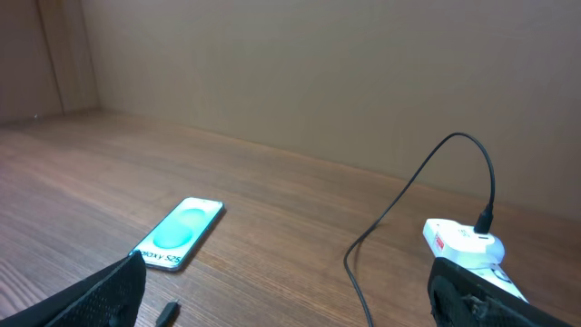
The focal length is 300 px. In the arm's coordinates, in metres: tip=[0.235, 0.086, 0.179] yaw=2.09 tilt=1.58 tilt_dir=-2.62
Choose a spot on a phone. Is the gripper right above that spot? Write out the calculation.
Phone: at (182, 231)
Spot straight below the gripper: below the picture
Error right in the picture ~ -0.132 m
Error up in the picture ~ 0.251 m
Picture right, in the arm's axes = (cos(yaw), sin(yaw)) = (cos(2.09), sin(2.09)) = (-0.496, 0.868)
Picture up, in the arm's axes = (-sin(yaw), cos(yaw)) = (-0.868, -0.496)
Move = error right * picture right + error up * picture up = -0.132 * (-0.496, 0.868) + 0.251 * (-0.868, -0.496) = (-0.152, -0.239) m
Target = tip + move = (0.235, 0.086) + (-0.152, -0.239) = (0.083, -0.153) m
Distance to move = sqrt((-0.152)**2 + (-0.239)**2) = 0.283 m
Lined up (within 0.02 m)? 0.283 >= 0.02, so no
